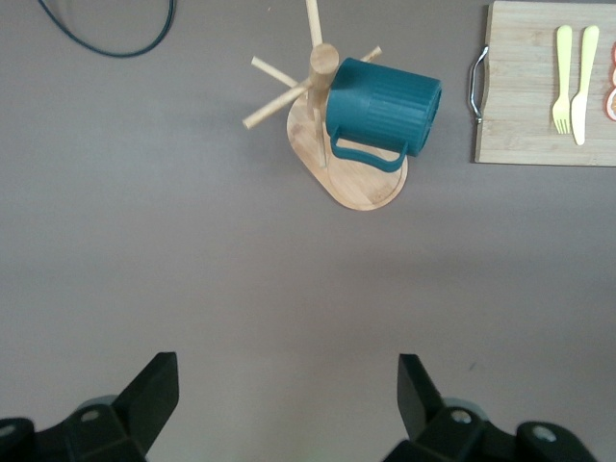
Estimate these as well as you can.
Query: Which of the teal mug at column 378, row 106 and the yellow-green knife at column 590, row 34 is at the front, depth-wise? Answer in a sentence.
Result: It's the teal mug.
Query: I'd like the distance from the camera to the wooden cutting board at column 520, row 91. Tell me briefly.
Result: About 57.8cm from the camera.
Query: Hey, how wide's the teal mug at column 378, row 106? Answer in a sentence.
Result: That'd be about 9.7cm.
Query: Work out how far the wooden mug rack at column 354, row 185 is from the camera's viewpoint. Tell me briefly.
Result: 60.2cm from the camera.
